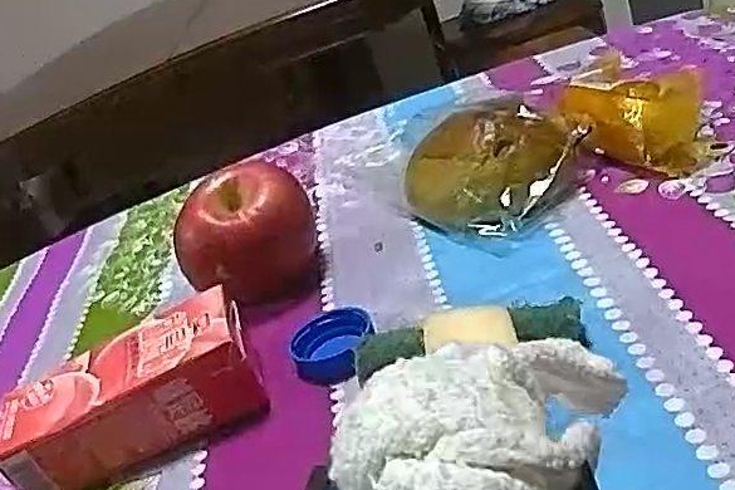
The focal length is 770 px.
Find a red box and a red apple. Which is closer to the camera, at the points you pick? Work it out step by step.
Red box: pixel (177, 377), depth ≈ 31.6 cm
Red apple: pixel (246, 236), depth ≈ 38.9 cm
Depths: 31.6 < 38.9
Closer to the camera: red box
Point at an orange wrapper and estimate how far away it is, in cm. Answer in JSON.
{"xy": [637, 122], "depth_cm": 40.6}
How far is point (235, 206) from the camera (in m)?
0.406
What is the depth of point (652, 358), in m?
0.291
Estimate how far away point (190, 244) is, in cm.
39.4
